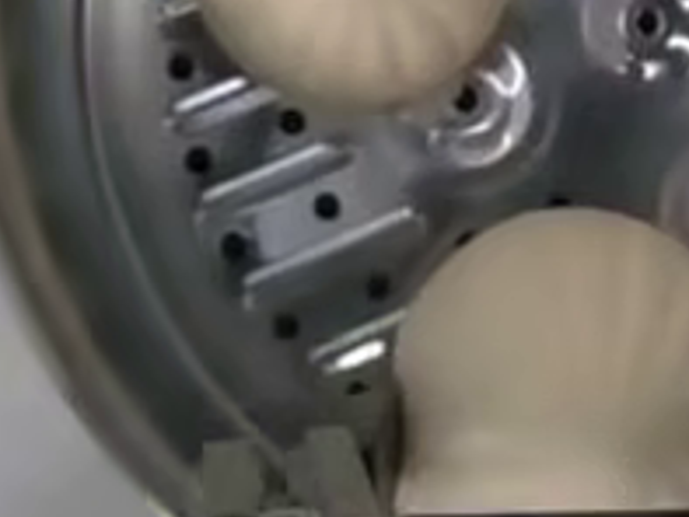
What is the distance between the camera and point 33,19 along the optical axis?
9.96 inches

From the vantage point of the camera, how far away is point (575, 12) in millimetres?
274

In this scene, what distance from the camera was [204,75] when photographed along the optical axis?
28.9cm

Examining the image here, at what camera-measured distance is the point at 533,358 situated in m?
0.235

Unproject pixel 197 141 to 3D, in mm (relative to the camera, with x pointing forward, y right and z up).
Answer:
(290, -34, 29)

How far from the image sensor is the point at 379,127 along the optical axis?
0.284 metres

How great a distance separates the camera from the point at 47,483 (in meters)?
0.451

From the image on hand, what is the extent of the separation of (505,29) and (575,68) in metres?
0.020

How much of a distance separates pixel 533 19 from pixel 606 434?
10.5 centimetres

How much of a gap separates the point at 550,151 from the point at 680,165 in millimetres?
32

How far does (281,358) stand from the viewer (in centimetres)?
29.2

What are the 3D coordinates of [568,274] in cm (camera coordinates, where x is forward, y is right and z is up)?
(23.7, 4.7, -0.3)

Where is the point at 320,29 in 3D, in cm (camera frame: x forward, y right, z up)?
(24.0, -0.4, 4.8)

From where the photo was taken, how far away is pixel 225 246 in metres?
0.290

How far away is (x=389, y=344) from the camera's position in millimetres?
290
